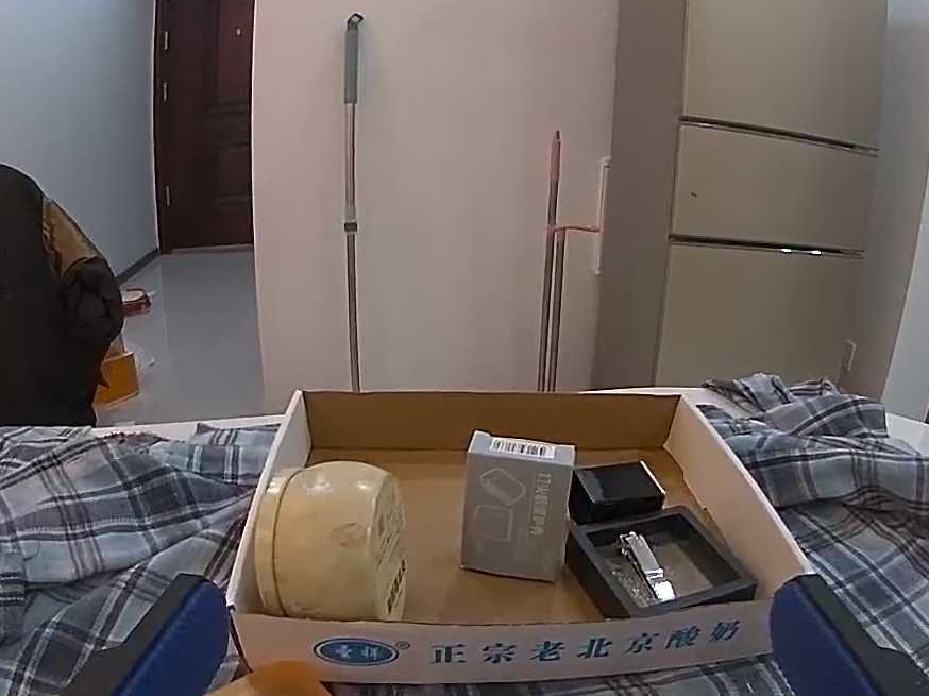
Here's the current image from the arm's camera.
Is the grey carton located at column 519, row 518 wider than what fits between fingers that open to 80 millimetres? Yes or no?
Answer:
No.
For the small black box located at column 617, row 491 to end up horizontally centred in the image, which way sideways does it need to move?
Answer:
left
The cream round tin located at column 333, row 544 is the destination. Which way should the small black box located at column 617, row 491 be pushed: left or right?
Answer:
left
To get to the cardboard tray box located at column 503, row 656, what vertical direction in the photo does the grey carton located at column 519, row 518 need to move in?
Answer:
down
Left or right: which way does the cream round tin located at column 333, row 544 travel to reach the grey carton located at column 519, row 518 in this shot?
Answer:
right
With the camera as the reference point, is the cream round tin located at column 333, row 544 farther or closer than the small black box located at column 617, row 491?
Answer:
closer
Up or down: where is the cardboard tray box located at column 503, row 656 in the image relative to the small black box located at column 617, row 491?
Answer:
down
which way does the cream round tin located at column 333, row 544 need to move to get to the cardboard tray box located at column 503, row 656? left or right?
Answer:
right
